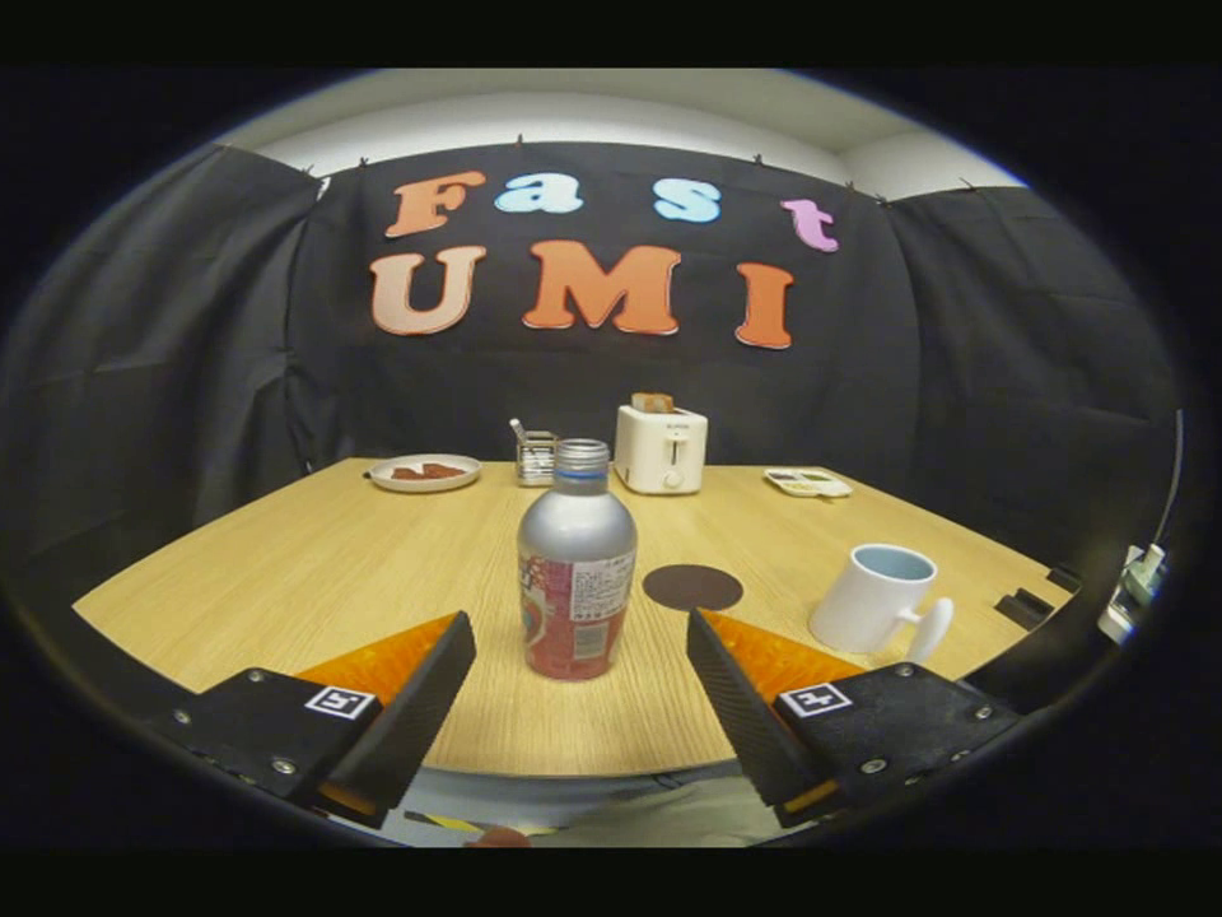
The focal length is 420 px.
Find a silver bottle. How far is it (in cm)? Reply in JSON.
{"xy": [575, 575], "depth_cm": 20.3}
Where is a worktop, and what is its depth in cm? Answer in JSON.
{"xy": [316, 575], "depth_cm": 32.9}
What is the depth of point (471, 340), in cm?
82.8
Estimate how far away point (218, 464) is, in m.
0.663
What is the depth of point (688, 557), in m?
0.412
